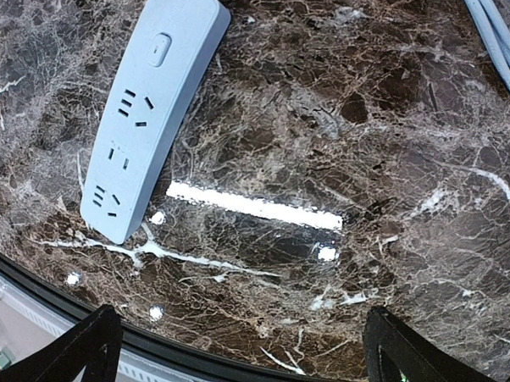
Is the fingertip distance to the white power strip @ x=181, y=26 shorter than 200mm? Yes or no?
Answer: yes
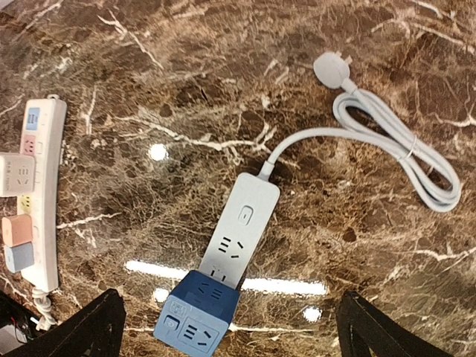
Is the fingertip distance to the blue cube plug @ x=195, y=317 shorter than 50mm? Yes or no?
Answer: no
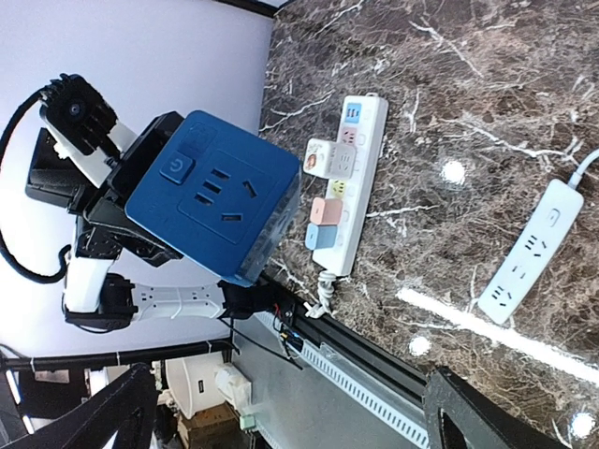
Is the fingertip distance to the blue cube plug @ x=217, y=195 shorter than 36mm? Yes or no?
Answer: no
